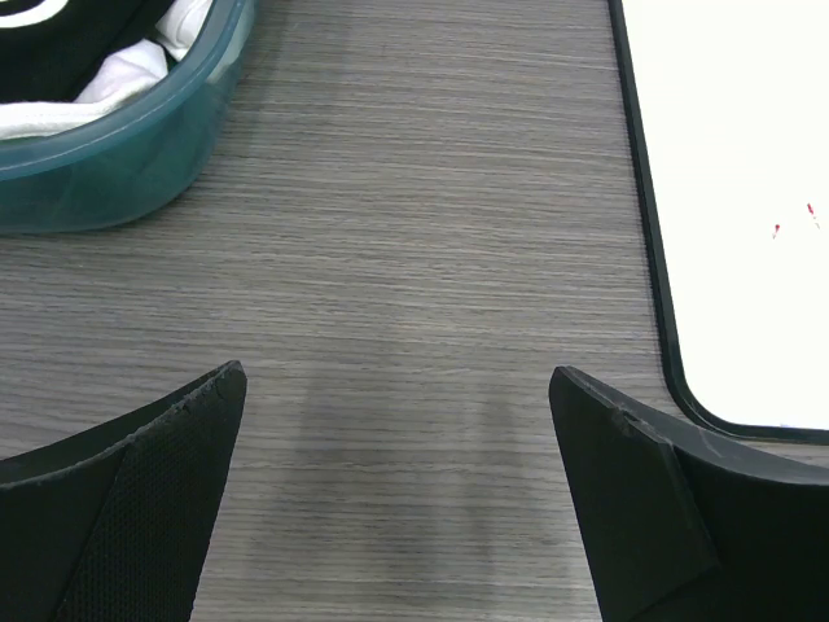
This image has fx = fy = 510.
The horizontal offset in the image from the tool tip to the teal basket near x=96, y=175 is 0.111m left.
In camera coordinates, the teal basket near x=96, y=175 has a depth of 0.180m.
